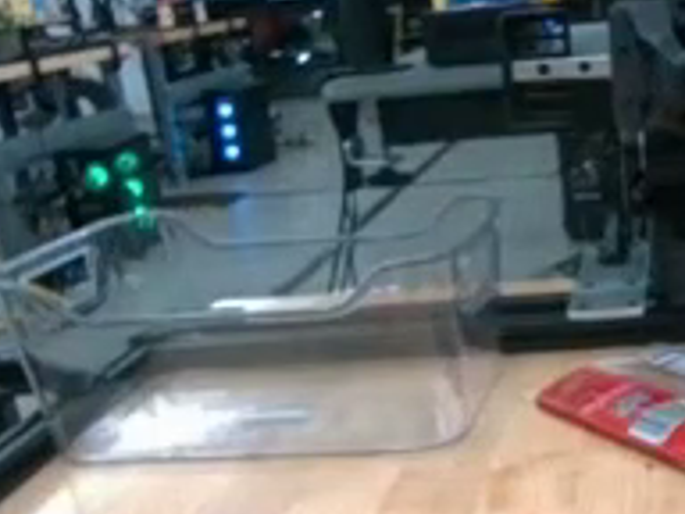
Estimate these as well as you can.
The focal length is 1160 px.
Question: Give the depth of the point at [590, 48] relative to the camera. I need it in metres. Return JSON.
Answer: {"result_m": 1.113}

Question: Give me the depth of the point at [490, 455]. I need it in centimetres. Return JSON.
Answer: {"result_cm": 59.4}

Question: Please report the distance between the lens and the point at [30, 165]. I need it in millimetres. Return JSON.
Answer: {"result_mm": 5087}

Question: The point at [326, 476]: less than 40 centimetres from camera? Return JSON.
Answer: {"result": false}

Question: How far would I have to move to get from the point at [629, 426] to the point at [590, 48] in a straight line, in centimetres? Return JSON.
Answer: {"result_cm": 61.9}

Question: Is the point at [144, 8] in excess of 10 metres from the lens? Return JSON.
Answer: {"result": false}

